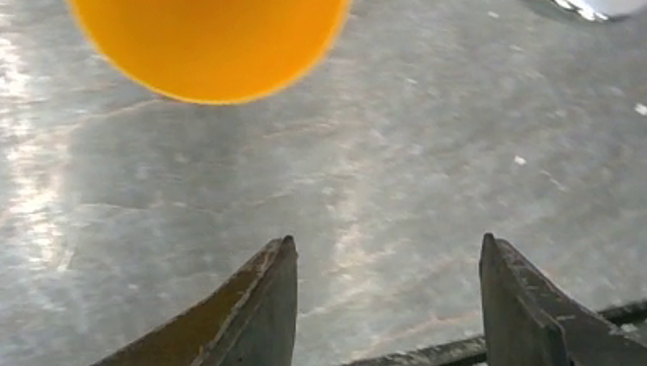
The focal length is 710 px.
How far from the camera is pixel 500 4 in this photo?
411mm

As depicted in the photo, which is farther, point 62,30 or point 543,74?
point 543,74

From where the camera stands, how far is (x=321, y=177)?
1.365ft

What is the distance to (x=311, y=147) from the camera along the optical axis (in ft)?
1.340

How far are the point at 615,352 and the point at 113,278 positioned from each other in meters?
0.353

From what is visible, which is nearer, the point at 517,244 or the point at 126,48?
the point at 126,48

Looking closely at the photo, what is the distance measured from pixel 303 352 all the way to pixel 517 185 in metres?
0.173

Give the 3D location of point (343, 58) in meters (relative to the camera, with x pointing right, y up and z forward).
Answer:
(0.012, 0.070, 0.397)

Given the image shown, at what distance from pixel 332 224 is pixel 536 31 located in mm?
172

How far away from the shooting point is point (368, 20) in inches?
15.49

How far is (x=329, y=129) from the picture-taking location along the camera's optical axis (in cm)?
40.8

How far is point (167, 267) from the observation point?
408mm

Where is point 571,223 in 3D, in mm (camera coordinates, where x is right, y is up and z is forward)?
(171, -28, 476)

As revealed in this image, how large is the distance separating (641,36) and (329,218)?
9.34 inches

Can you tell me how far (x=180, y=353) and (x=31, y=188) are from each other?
1.034 ft

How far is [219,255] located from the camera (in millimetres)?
415

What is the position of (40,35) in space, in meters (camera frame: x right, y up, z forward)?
(-0.135, 0.072, 0.354)

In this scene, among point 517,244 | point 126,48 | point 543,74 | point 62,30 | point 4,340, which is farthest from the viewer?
point 517,244

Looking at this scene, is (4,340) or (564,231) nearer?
(4,340)

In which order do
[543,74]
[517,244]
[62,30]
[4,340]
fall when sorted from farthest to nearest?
[517,244]
[543,74]
[4,340]
[62,30]

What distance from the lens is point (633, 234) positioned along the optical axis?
0.494m

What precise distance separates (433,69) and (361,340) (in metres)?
0.179

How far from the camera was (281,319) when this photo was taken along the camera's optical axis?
0.125m
